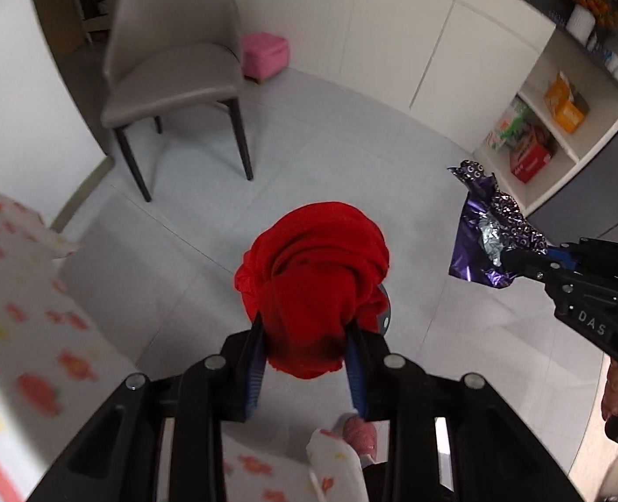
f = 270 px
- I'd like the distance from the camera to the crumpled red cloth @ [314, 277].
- 92 mm
